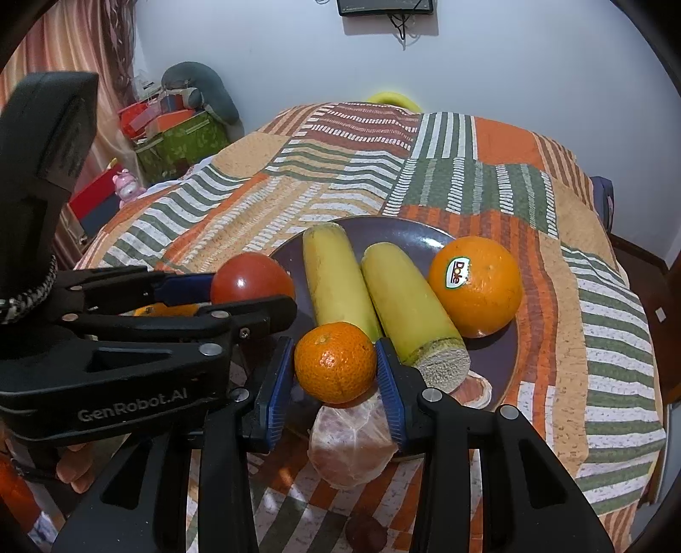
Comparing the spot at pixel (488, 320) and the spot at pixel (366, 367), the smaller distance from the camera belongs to the spot at pixel (366, 367).
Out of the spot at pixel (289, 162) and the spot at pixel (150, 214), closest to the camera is the spot at pixel (150, 214).
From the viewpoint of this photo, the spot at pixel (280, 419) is 7.9 centimeters away.
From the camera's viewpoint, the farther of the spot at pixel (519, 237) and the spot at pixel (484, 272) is the spot at pixel (519, 237).
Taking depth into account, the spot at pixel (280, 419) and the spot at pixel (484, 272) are 13.0 centimeters apart.
